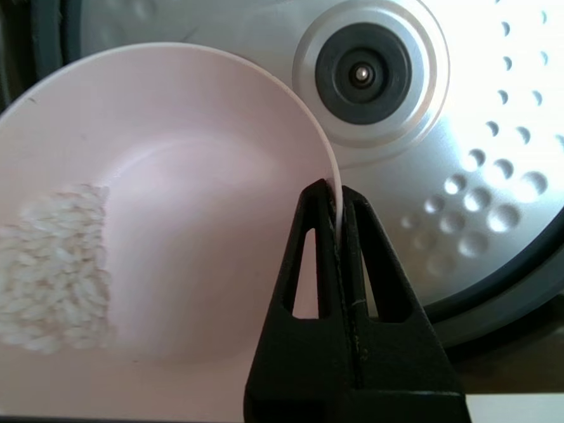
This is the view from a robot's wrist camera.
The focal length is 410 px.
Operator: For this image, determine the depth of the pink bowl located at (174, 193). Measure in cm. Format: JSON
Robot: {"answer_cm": 18.6}
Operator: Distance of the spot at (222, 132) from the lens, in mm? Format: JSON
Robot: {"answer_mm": 176}
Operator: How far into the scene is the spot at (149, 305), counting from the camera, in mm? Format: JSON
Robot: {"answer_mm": 185}
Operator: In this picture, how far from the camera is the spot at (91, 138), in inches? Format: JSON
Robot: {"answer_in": 6.8}
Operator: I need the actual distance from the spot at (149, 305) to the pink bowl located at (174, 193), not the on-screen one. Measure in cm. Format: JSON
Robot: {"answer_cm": 5.1}
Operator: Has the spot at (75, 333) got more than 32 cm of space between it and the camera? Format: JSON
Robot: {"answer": false}
